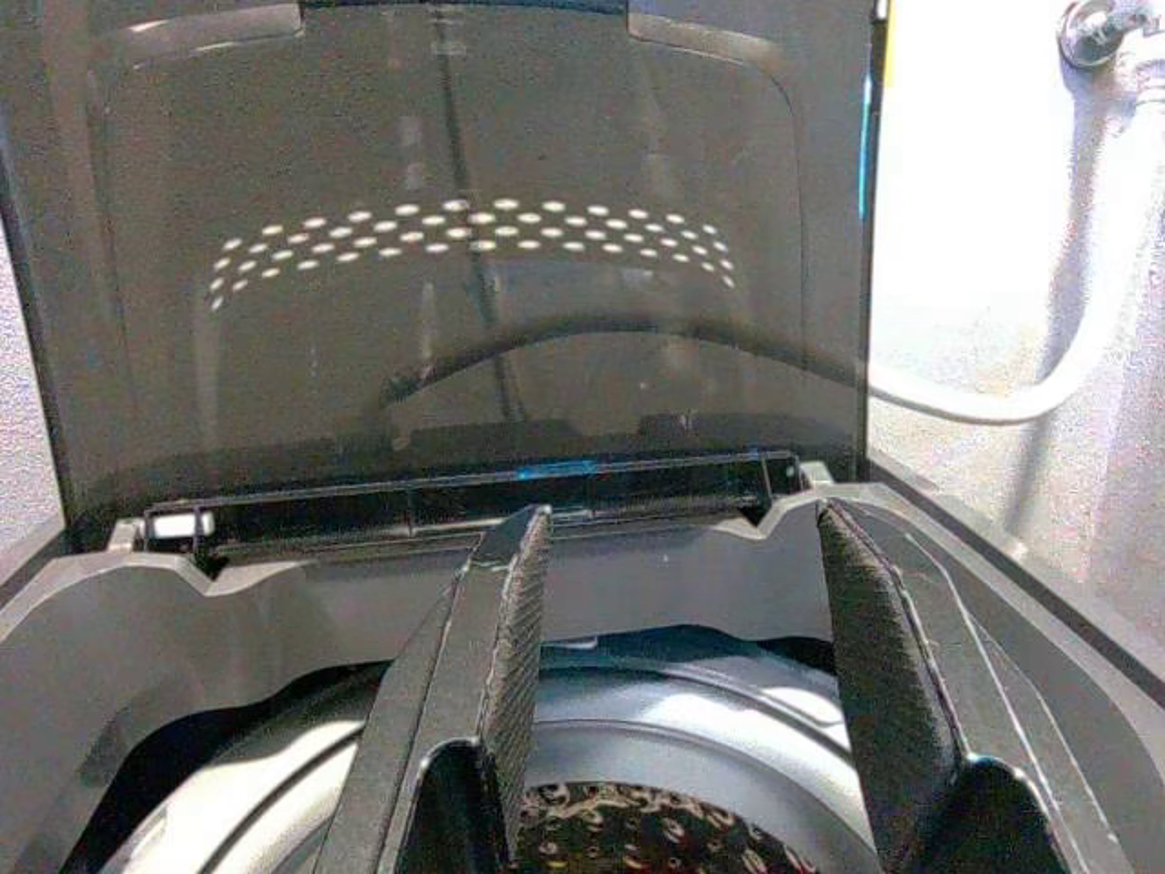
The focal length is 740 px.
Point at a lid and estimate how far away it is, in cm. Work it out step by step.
Pixel: (334, 244)
Opposite edges: (17, 273), (867, 273)
Size in pixels = 867 - 17 = 850 px
Actual size ~ 41.4 cm
Distance from the camera = focal length * actual size / size in pixels = 740 * 41.4 / 850 = 36.0 cm
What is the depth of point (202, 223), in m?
0.34
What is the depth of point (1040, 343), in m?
0.63
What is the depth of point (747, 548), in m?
0.40
